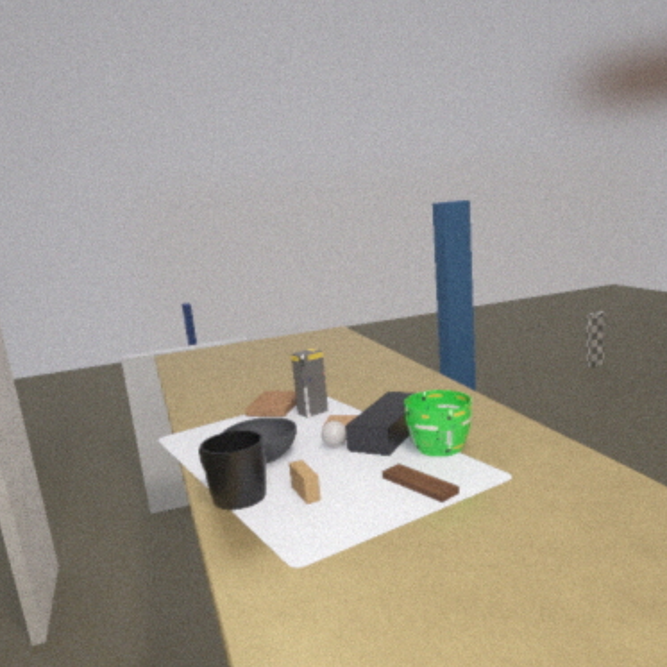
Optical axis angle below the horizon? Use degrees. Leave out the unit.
12
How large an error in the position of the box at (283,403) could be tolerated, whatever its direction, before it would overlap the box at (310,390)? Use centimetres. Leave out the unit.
1.9
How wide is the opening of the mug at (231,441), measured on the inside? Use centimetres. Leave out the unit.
7.2
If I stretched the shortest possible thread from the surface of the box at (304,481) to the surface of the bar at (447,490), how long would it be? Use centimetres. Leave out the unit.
9.2
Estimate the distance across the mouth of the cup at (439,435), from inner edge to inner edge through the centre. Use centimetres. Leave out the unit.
9.0
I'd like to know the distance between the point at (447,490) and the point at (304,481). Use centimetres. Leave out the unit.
17.2
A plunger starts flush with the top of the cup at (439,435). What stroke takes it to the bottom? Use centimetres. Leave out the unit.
6.8
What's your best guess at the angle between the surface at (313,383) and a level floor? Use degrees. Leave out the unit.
89
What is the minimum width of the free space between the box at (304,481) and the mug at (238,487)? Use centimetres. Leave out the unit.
2.9
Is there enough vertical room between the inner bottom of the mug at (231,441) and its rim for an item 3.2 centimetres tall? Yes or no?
yes
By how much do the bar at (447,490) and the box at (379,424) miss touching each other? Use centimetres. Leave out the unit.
4.7
